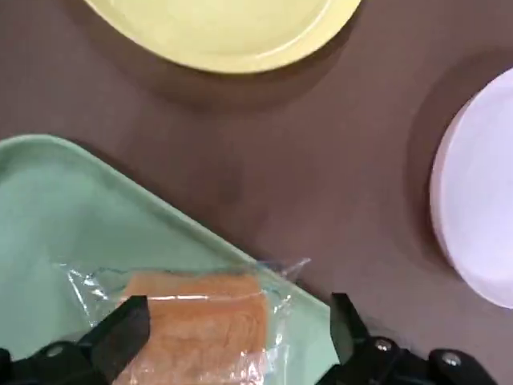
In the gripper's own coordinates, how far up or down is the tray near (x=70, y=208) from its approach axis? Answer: 4.2 centimeters up
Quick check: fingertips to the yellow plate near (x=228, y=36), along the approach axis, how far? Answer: approximately 4.2 centimeters
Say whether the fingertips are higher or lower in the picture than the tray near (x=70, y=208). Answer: lower
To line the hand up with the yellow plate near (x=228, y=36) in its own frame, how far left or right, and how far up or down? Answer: 0.9 centimeters to the left / 14.0 centimeters up
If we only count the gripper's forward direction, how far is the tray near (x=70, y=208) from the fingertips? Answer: approximately 1.8 centimeters
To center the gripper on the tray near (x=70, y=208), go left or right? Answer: left
